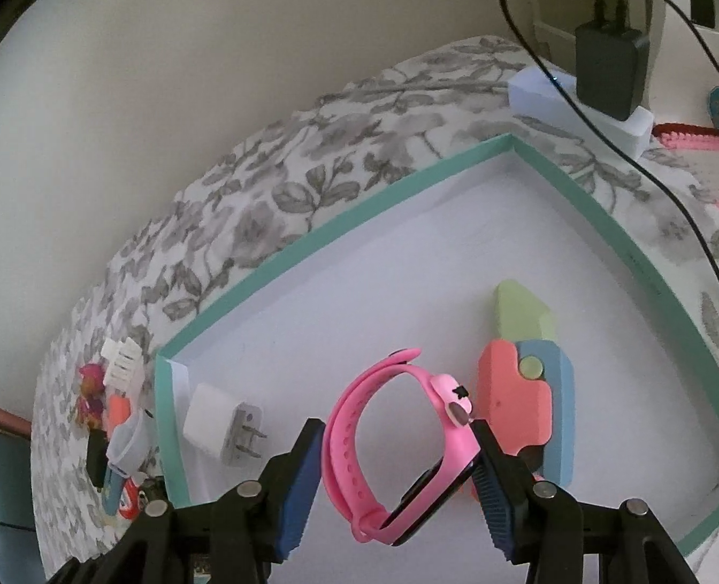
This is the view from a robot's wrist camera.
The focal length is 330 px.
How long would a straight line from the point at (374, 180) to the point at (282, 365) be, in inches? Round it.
6
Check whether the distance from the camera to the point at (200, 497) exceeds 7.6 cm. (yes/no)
yes
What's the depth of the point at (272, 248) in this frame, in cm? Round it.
25
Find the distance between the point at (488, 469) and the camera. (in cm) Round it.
8
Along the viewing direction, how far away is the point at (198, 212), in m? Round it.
0.35
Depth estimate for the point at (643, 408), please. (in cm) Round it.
10
